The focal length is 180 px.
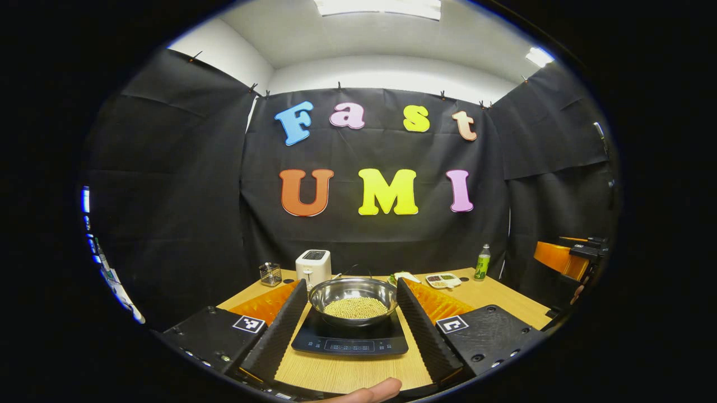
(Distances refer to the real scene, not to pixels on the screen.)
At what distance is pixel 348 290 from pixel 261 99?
1544mm

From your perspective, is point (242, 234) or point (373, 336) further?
point (242, 234)

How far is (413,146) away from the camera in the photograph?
3.416 ft

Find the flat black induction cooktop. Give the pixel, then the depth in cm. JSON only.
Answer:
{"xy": [350, 338], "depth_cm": 33.3}

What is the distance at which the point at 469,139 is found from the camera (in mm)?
1015

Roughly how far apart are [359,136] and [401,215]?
605 mm

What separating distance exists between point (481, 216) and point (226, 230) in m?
1.566

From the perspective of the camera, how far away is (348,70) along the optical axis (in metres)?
1.172

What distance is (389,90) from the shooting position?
1071 mm

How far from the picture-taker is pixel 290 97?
3.443ft

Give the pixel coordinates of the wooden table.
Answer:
(353,370)

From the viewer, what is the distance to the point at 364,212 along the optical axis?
1001mm

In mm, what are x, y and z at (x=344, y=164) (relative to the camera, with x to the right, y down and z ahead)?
(-76, -267, 1022)

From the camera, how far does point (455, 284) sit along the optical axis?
635 mm

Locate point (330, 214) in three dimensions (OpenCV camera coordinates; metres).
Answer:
(-0.151, 0.065, 0.990)

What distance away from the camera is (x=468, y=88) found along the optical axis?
1.102 meters

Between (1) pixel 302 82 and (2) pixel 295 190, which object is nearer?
(2) pixel 295 190

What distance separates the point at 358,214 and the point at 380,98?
0.933m

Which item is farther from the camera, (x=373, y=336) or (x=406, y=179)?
(x=406, y=179)
